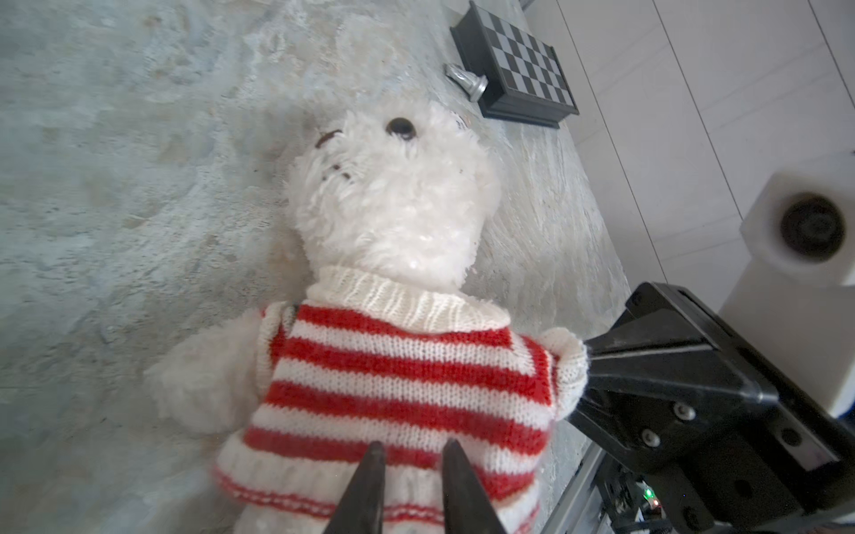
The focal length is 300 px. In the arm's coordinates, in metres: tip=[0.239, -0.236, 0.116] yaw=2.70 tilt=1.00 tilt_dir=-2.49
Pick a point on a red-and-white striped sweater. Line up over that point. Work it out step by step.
Red-and-white striped sweater: pixel (402, 370)
Spot straight below the gripper: (300, 436)
Offset right in the image ≈ 0.005 m
Offset up in the image ≈ 0.026 m
Image right, in the arm's axes = (cos(yaw), sin(yaw)) = (cos(2.70), sin(2.70)) = (-0.904, 0.427)
Image up, in the arm's axes = (-sin(yaw), cos(yaw)) = (-0.427, -0.904)
Move = offset right × image right + offset up × image up = 0.005 × (-0.904, 0.427) + 0.026 × (-0.427, -0.904) = (-0.016, -0.021) m
Goal = tip + move = (0.239, -0.236) + (-0.016, -0.021) = (0.223, -0.257) m
Distance to move = √((-0.016)² + (-0.021)²) = 0.026 m
Lined up to begin with (within 0.02 m)? 0.026 ≥ 0.02, so no
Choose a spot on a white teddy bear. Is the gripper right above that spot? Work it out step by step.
White teddy bear: pixel (393, 208)
Spot straight below the gripper: (300, 436)
Offset right in the image ≈ -0.001 m
Offset up in the image ≈ 0.093 m
Image right, in the arm's axes = (cos(yaw), sin(yaw)) = (cos(2.70), sin(2.70)) = (-0.904, 0.427)
Image up, in the arm's axes = (-sin(yaw), cos(yaw)) = (-0.427, -0.904)
Move = offset right × image right + offset up × image up = -0.001 × (-0.904, 0.427) + 0.093 × (-0.427, -0.904) = (-0.039, -0.084) m
Goal = tip + move = (0.239, -0.236) + (-0.039, -0.084) = (0.200, -0.320) m
Distance to move = √((-0.039)² + (-0.084)²) = 0.093 m
Lined up (within 0.02 m)? 0.093 ≥ 0.02, so no
